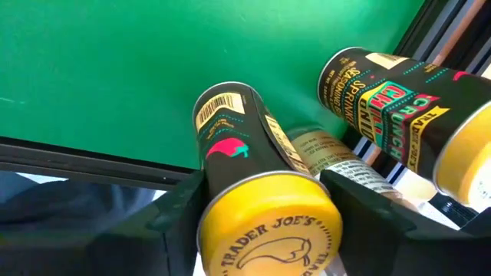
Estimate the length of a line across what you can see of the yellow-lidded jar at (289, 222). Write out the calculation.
Physical size: about 4.6 cm
Opposite edges: (200, 224), (340, 222)
Apparent size = sqrt((340 - 200)^2 + (224 - 222)^2) = 140 px
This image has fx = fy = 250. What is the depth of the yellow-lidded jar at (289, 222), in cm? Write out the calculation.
Depth = focal length * physical size / apparent size = 250 * 4.6 / 140 = 8.2 cm
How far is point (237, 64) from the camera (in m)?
0.163
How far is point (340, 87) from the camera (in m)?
0.159
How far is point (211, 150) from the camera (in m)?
0.105
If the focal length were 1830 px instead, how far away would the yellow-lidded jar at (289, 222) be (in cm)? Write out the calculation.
Depth = focal length * physical size / apparent size = 1830 * 4.6 / 140 = 60.1 cm
